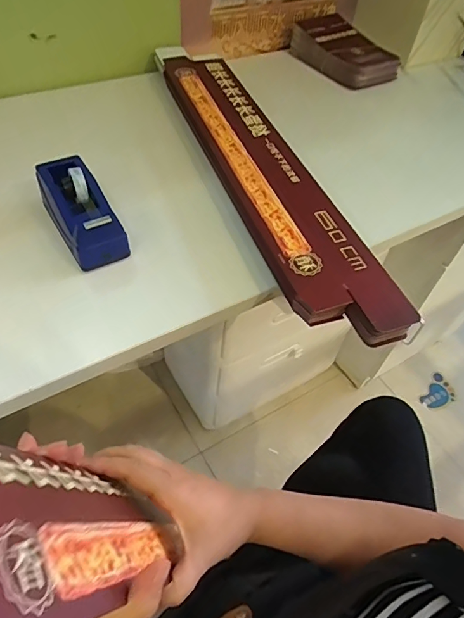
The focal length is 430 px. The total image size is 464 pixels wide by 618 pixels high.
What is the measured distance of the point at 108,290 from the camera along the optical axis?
0.525 m

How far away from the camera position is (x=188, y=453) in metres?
1.193

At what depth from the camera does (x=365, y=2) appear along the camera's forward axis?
3.169 ft

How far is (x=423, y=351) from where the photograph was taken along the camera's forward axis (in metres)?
1.504

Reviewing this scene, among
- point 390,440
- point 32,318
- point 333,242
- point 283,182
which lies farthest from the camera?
point 390,440

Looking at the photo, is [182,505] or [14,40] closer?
[182,505]

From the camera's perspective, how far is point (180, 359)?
3.614 feet

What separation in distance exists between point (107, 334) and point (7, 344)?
103 mm

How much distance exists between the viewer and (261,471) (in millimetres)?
1174

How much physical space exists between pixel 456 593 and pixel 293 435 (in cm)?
104.1

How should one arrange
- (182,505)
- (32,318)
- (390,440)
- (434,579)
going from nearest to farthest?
(434,579) < (182,505) < (32,318) < (390,440)

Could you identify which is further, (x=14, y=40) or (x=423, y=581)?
(x=14, y=40)

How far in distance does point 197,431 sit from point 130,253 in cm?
79.2

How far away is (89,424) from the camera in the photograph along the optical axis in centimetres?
122.2

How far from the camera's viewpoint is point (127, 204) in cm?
63.3

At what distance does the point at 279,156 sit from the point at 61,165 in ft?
1.007

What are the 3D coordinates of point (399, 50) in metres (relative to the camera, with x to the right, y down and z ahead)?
(0.375, -0.580, 0.970)

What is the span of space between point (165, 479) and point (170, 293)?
238mm

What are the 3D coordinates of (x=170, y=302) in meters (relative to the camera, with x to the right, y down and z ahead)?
(-0.075, -0.007, 0.527)

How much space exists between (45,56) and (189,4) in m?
0.290

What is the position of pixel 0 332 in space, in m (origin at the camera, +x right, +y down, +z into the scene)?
(-0.252, 0.026, 0.470)

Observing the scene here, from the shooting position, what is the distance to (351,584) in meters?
0.297

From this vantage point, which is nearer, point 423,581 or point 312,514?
point 423,581
